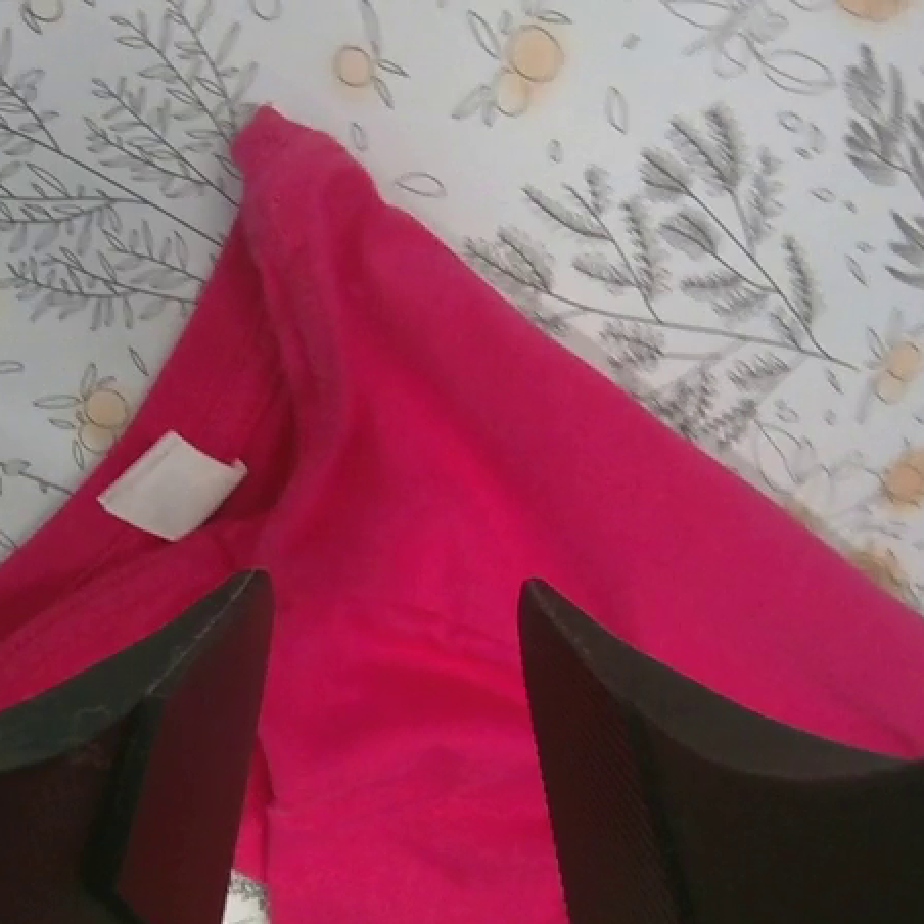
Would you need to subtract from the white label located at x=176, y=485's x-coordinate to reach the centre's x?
No
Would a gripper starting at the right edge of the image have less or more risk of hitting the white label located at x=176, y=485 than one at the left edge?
Less
